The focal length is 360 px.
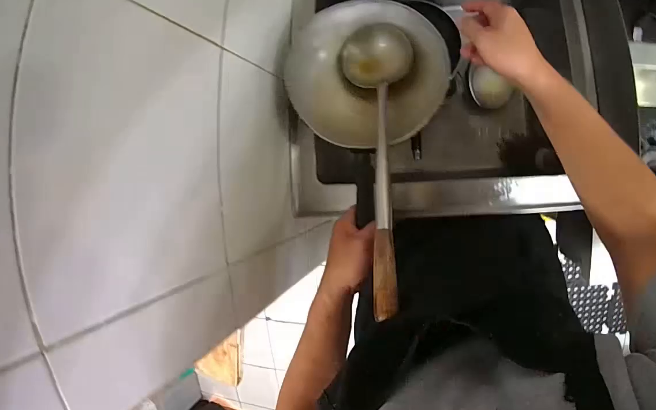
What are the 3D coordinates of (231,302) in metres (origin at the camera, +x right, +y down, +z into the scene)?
(-0.139, 0.135, 0.475)

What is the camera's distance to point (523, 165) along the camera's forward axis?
2.999 feet

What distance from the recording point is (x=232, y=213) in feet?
1.612

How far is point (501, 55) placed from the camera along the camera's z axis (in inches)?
14.20

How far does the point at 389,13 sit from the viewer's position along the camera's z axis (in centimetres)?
55.5

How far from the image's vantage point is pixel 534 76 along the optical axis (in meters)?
0.338

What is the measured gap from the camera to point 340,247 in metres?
0.510

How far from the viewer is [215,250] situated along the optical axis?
17.87 inches

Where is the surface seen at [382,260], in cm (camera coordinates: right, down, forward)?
(6.6, 7.0, 43.7)

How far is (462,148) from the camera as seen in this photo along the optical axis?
988 millimetres

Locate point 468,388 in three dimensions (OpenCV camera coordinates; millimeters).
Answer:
(108, 158, 252)

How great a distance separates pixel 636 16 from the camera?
39.7 centimetres
